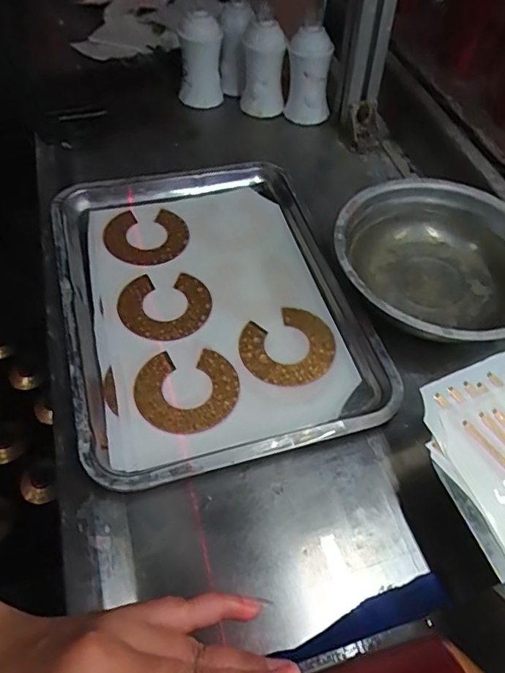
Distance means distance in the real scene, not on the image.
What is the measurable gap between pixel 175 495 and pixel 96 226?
1.018 ft

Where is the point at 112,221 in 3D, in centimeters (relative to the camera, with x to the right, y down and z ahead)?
(-14.6, -12.0, 54.0)

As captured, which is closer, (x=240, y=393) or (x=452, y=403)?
(x=452, y=403)

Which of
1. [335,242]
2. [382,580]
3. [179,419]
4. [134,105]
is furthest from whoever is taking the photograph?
[134,105]

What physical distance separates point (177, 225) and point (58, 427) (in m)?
0.255

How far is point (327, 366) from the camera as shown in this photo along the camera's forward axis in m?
0.435

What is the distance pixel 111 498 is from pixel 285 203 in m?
0.363

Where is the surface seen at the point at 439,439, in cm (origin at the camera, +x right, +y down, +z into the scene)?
(12.8, 7.0, 33.7)

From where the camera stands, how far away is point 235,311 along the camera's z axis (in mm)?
474

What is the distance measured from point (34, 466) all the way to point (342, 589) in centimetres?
65.8

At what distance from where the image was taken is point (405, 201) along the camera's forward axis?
52.0 centimetres

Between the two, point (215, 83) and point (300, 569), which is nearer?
point (300, 569)

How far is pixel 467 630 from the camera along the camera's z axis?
0.959 feet

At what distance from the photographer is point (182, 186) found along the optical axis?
1.876 feet

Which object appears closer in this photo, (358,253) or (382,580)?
(382,580)

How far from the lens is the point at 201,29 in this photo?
2.206 feet

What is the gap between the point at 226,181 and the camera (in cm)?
58.5

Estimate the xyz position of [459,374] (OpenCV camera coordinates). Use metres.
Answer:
(0.152, 0.028, 0.361)

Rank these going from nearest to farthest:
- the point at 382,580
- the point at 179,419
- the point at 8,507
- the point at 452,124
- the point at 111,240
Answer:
1. the point at 382,580
2. the point at 179,419
3. the point at 111,240
4. the point at 452,124
5. the point at 8,507

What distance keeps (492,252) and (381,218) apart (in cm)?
11.4

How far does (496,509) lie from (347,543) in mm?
104

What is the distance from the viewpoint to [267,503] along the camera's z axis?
0.366 m

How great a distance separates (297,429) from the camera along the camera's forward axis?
38.6cm
